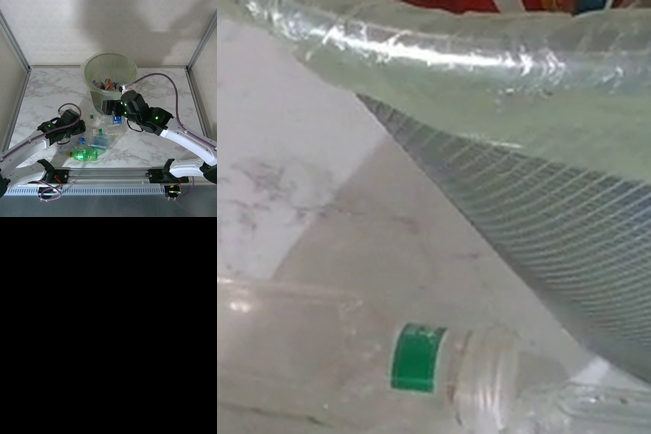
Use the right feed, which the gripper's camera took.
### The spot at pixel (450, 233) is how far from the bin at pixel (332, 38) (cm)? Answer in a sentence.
A string stretched from the bin at pixel (332, 38) to the spot at pixel (450, 233) would measure 30.7cm.

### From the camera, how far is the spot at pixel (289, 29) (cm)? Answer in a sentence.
Measured from the camera, the spot at pixel (289, 29) is 13.5cm away.

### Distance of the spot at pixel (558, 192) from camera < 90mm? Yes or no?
No.

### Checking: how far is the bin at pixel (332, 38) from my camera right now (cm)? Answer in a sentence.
Measured from the camera, the bin at pixel (332, 38) is 13.1cm away.

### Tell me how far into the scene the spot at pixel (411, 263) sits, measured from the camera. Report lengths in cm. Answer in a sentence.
From the lens, the spot at pixel (411, 263) is about 43.6cm away.

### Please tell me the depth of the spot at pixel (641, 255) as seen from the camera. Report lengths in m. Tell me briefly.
The spot at pixel (641, 255) sits 0.204m from the camera.

